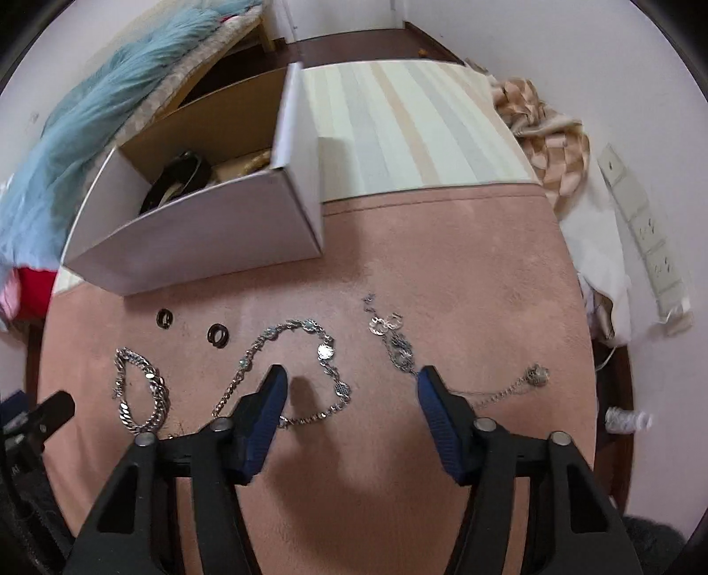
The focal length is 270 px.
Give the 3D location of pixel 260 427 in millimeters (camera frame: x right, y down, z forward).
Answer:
(-29, 40, 77)

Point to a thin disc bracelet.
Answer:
(309, 329)

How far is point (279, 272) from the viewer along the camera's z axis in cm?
15.4

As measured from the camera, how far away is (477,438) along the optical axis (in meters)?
0.066

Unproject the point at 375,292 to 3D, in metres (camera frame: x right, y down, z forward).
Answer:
(0.012, -0.004, 0.143)

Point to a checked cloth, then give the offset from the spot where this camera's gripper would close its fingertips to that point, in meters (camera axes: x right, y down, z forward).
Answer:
(549, 132), offset (0.454, -0.425, 0.284)

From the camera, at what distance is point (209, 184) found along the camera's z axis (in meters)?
0.185

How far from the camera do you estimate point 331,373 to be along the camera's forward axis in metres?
0.132

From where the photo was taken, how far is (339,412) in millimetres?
125

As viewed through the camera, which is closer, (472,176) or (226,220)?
(226,220)

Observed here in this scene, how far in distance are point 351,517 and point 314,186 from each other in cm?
18.0

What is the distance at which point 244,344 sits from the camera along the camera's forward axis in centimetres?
14.2

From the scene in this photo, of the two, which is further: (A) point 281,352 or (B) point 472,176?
(B) point 472,176

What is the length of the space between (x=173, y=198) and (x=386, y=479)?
0.231 meters

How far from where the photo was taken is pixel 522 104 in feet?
1.417

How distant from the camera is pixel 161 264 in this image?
133 millimetres

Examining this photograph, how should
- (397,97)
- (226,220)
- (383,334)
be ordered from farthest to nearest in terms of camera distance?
(397,97), (383,334), (226,220)

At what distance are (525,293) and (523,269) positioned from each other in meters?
0.015

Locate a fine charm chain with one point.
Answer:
(398, 345)

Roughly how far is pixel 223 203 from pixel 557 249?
19.1cm
